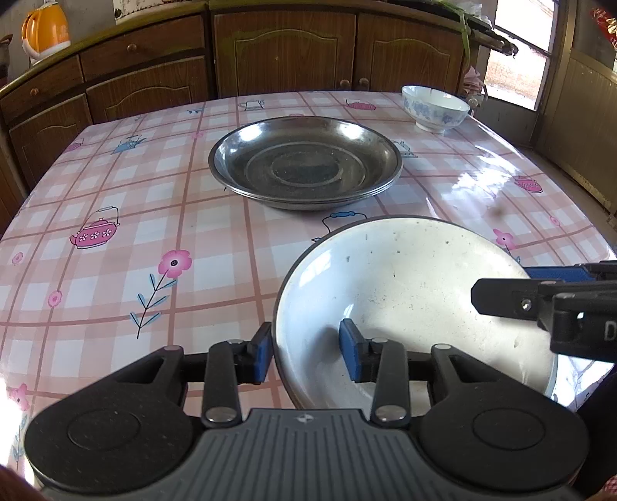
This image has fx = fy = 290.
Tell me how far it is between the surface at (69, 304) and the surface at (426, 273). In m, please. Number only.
0.293

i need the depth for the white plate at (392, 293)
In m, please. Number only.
0.180

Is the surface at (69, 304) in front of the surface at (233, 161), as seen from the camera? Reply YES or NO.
YES.

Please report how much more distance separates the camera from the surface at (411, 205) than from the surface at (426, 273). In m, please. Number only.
0.109

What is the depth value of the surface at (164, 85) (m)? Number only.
0.597

